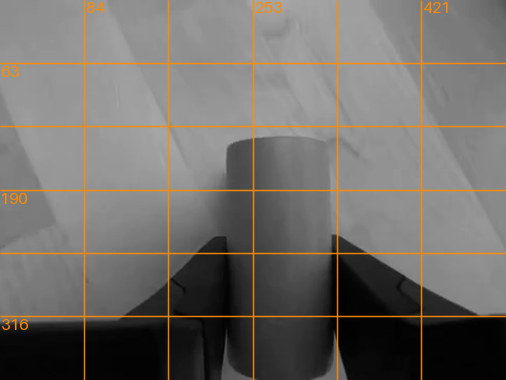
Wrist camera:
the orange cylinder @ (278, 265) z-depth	0.081 meters
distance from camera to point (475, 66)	0.141 meters
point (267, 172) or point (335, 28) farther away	point (335, 28)
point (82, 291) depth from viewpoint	0.106 meters
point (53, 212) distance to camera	0.109 meters
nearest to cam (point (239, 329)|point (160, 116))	point (239, 329)
